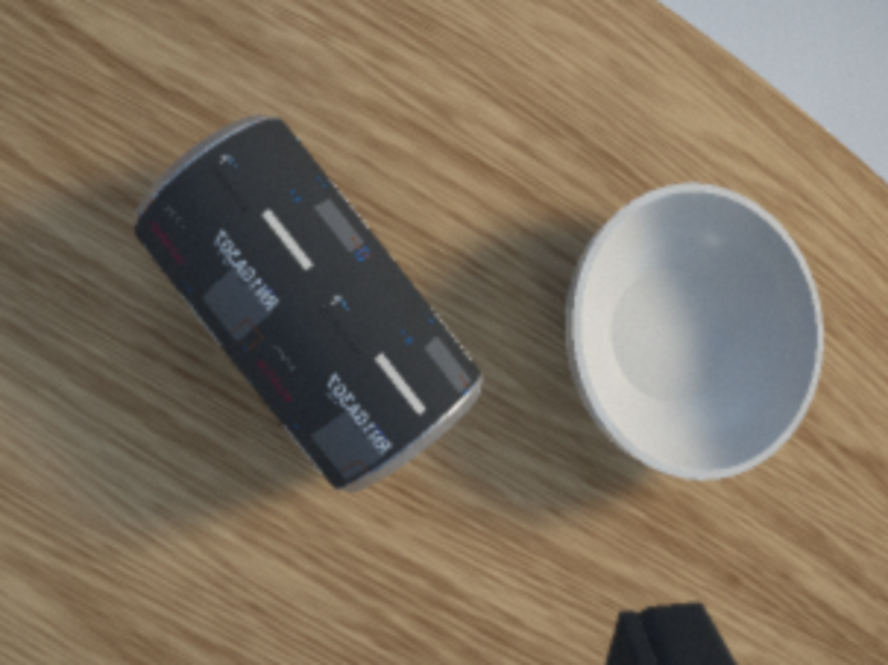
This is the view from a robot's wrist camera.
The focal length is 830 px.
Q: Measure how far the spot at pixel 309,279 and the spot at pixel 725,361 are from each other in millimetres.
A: 194 millimeters.
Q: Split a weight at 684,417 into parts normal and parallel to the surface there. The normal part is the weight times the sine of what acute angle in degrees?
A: 62 degrees.
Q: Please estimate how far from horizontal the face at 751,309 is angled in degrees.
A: 33 degrees.
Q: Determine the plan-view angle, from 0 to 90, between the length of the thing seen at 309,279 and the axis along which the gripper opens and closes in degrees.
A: 53 degrees.
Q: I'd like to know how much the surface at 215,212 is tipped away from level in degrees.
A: 15 degrees.
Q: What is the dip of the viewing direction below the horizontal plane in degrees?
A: 77 degrees.
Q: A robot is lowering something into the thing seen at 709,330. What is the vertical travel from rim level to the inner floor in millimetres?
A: 33 millimeters.
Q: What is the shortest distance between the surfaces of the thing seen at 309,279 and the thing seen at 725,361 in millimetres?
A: 36 millimeters.
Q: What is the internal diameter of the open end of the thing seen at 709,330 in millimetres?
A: 110 millimeters.
